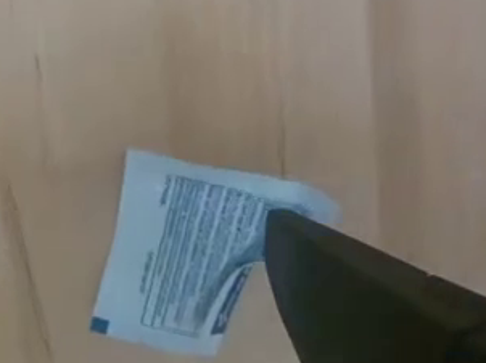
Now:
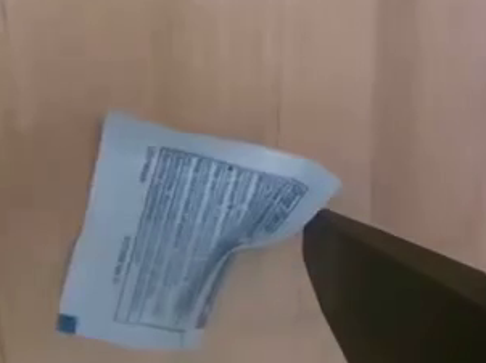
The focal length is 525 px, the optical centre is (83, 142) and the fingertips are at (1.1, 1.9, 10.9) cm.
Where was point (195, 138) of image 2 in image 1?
[206, 170]
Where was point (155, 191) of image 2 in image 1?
[173, 213]
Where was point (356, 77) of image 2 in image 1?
[356, 107]
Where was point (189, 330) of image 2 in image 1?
[205, 334]
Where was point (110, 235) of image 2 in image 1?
[135, 251]
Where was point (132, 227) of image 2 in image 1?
[155, 244]
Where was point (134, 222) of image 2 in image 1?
[156, 240]
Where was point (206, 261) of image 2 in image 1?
[219, 274]
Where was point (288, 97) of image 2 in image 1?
[292, 128]
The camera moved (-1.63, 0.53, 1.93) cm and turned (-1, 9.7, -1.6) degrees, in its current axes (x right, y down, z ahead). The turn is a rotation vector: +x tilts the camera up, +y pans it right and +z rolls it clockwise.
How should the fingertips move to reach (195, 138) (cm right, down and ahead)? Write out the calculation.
Same point in image 1: (206, 170)
Lens distortion: small
Without the rotation = (206, 170) rotated by (1, -9.7, 1.6) degrees = (114, 162)
Parallax in x = 114 − 195 = -81 px
Pixels from centre = 114 − 83 = 31 px
Depth = (focal length × move right − pixels from centre × move ahead) ÷ parallax = (525 × (-1.63) − 31 × 1.93) ÷ (-81) = (-855.75 − 59.83) ÷ (-81) = -915.58 ÷ (-81) = 11.3 cm
Right of the camera = (x − centre x) × depth ÷ focal length = (195 − 83) × 11.3 ÷ 525 = 2.4 cm
Down from the camera = (y − centre y) × depth ÷ focal length = (138 − 142) × 11.3 ÷ 525 = -0.1 cm
Offset = (right, down, depth) − fingertips = (2.4, -0.1, 11.3) − (1.1, 1.9, 10.9) = (1.3, -2.0, 0.4) cm
Between the fingers? maybe
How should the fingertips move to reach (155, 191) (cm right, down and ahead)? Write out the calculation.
Same point in image 1: (173, 213)
Lens distortion: small
Without the rotation = (173, 213) rotated by (1, -9.7, 1.6) degrees = (81, 204)
Parallax in x = 81 − 155 = -74 px
Pixels from centre = 81 − 83 = -2 px
Depth = (focal length × move right − pixels from centre × move ahead) ÷ parallax = (525 × (-1.63) − (-2) × 1.93) ÷ (-74) = (-855.75 − (-3.86)) ÷ (-74) = -851.89 ÷ (-74) = 11.5 cm
Right of the camera = (x − centre x) × depth ÷ focal length = (155 − 83) × 11.5 ÷ 525 = 1.6 cm
Down from the camera = (y − centre y) × depth ÷ focal length = (191 − 142) × 11.5 ÷ 525 = 1.1 cm
Offset = (right, down, depth) − fingertips = (1.6, 1.1, 11.5) − (1.1, 1.9, 10.9) = (0.5, -0.8, 0.6) cm
Between the fingers? maybe
